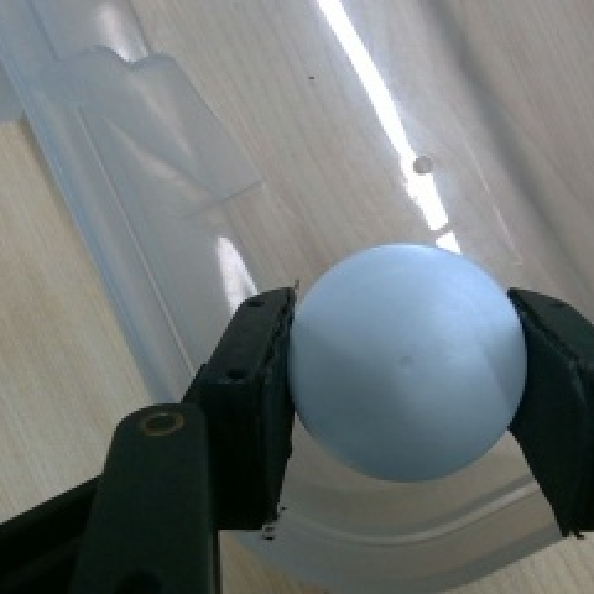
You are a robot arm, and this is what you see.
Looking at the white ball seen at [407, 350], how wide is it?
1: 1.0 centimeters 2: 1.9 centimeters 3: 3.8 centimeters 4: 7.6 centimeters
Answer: 3
